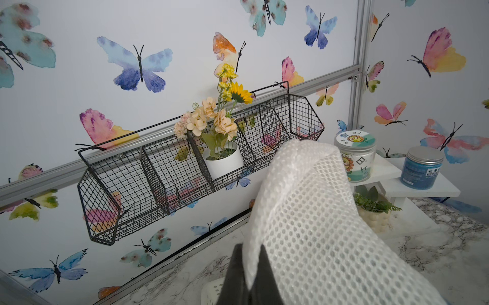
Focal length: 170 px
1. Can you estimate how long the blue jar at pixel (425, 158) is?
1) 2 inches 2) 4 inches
2
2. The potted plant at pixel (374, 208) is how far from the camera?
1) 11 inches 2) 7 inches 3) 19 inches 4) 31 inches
3
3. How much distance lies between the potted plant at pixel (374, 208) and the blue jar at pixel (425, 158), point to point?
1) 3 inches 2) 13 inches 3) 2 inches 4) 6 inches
4
